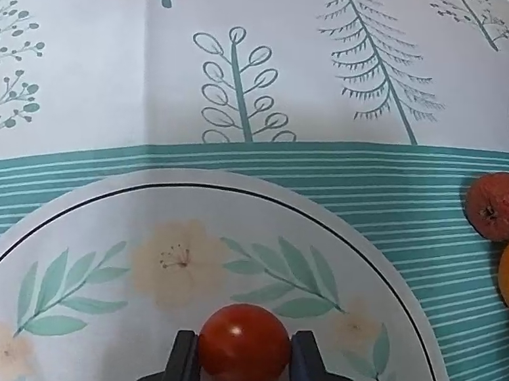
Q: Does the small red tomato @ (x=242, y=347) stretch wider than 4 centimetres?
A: no
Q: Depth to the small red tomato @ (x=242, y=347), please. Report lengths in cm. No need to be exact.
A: 11 centimetres
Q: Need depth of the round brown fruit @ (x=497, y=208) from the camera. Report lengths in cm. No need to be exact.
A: 14 centimetres
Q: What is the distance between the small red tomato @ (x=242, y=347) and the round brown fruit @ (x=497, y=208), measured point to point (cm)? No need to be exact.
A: 12 centimetres
